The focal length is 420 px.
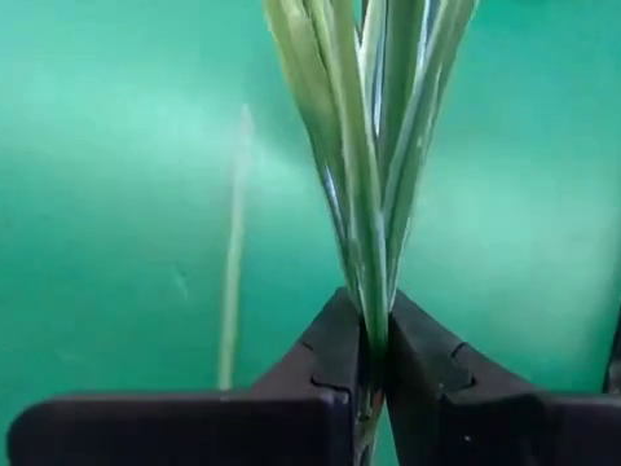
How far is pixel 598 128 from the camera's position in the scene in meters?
0.211

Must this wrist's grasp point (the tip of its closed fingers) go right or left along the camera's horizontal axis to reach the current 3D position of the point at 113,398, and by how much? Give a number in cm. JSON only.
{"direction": "left", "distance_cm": 3.2}

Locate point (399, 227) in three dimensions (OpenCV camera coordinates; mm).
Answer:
(18, -1, 83)

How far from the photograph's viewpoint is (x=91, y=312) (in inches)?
8.49

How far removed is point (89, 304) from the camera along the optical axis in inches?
8.49

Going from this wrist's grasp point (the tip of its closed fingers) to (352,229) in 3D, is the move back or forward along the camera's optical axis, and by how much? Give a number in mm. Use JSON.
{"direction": "back", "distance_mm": 26}

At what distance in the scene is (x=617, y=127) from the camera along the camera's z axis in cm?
21.1

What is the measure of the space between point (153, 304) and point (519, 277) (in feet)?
0.618

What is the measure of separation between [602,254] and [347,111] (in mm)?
201

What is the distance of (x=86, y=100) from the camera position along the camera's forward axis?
0.216m

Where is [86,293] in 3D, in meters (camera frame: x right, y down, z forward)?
(-0.113, 0.031, 0.216)

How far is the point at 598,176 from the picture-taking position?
21.1 centimetres

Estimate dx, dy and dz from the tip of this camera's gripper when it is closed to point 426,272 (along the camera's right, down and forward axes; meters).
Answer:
(0.044, 0.001, 0.104)

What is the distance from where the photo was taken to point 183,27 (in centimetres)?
21.5

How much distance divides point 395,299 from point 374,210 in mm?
24

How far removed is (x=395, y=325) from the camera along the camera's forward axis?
80 millimetres

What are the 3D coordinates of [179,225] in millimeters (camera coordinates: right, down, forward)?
(-66, -4, 215)

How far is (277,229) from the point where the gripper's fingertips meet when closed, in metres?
0.112

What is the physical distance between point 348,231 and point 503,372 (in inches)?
1.46

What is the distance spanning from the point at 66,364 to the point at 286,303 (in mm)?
116

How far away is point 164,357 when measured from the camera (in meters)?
0.215

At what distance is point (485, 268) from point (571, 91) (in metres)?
0.103
